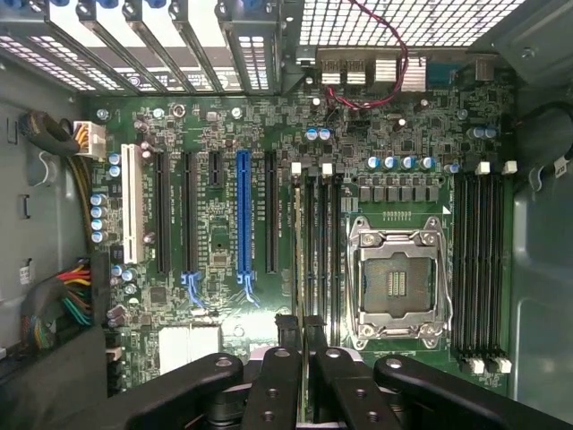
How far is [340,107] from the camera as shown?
0.265m

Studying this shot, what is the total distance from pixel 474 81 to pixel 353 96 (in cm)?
8.4

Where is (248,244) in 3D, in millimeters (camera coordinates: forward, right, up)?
(259, -27, -18)

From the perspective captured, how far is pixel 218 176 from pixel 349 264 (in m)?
0.118

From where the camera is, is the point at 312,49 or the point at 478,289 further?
the point at 478,289

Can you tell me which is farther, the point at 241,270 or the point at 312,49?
the point at 241,270

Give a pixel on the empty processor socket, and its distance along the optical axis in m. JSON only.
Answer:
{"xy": [396, 281], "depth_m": 0.269}

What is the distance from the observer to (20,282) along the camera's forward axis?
7.95 inches

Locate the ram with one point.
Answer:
(298,260)

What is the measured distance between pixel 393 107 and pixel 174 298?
22.1 centimetres

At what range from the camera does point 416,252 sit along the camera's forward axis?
26.4 centimetres

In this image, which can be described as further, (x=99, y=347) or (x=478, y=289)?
(x=478, y=289)

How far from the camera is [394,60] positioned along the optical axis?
23.6cm

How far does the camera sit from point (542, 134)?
240mm

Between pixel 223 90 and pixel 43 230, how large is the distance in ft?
0.499

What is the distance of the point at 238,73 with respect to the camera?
8.60 inches

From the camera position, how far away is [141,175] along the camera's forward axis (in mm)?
260

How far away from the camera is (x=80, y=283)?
0.239 metres

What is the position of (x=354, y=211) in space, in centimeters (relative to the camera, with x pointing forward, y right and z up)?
(26.9, 5.3, 0.6)
